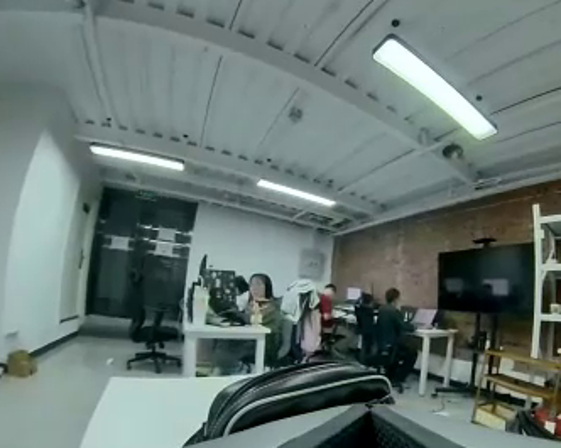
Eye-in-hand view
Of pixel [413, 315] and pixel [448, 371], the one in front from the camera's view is pixel [448, 371].
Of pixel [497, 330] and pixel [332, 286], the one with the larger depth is pixel [332, 286].
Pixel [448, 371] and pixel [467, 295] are 98cm apart.
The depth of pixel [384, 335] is 239cm.
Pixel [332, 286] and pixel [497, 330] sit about 263cm from each other.
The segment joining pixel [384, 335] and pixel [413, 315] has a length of 83cm.
